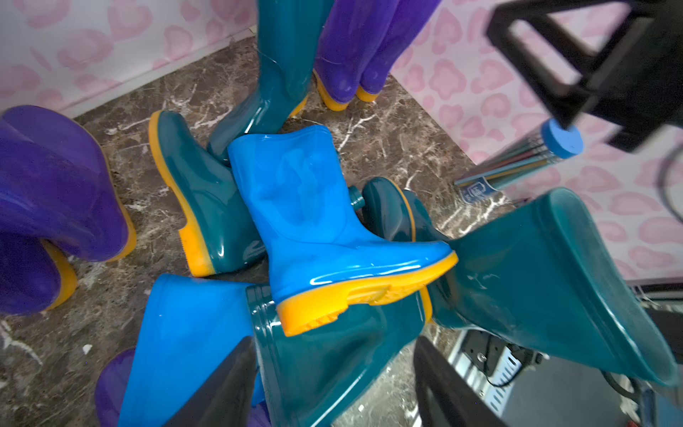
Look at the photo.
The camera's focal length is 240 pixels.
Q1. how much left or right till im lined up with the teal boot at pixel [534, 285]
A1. It's 20.2 centimetres to the right.

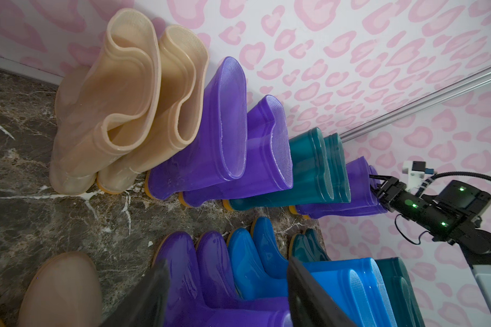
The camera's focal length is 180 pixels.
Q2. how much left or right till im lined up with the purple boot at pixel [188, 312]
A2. It's 6.1 centimetres to the left.

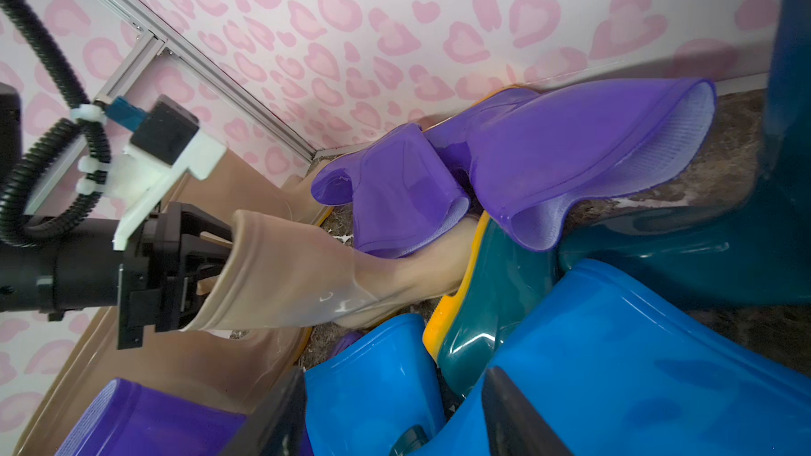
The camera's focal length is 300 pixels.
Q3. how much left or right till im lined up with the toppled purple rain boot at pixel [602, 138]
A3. It's 15.3 centimetres to the right.

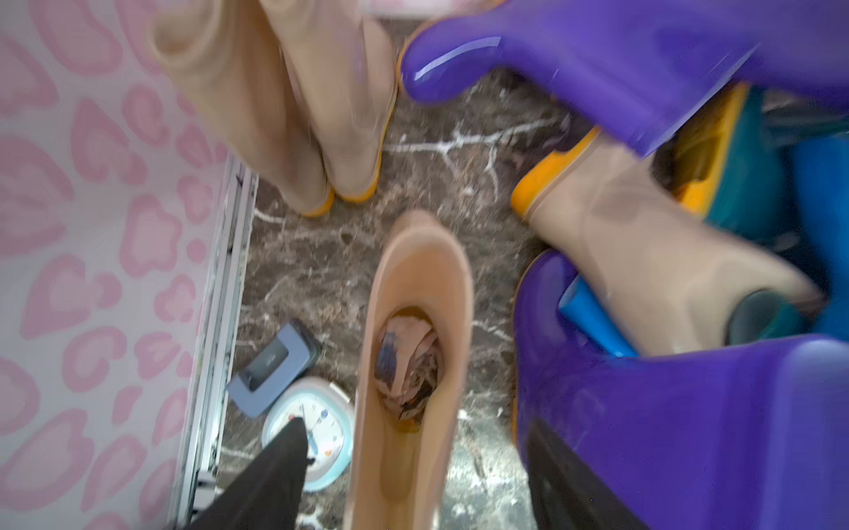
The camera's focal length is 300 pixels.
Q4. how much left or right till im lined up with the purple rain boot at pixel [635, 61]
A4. It's 23.8 centimetres to the right.

